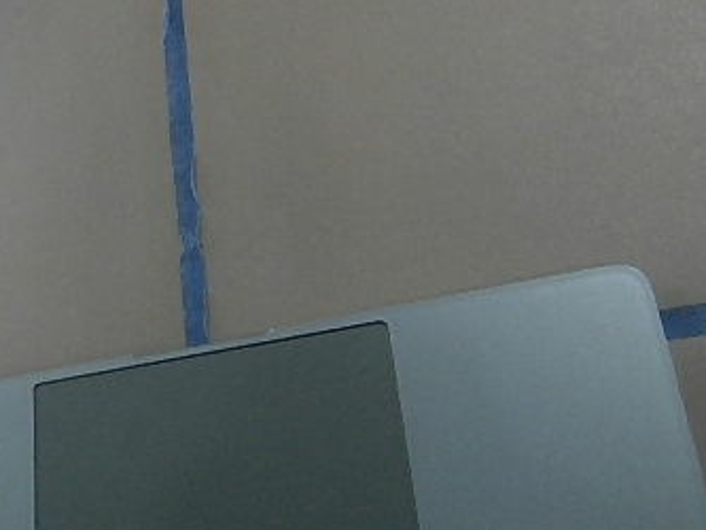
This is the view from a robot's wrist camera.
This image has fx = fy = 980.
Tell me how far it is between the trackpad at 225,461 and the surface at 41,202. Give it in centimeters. ~14.1 cm
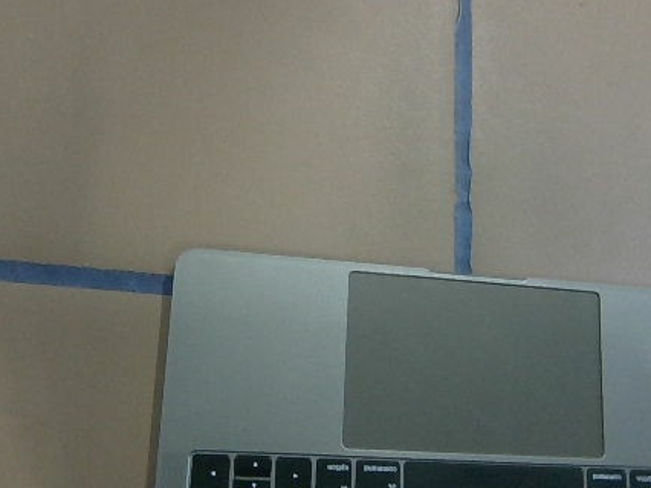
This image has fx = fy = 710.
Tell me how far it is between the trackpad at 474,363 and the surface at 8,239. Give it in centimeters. ~23.3 cm
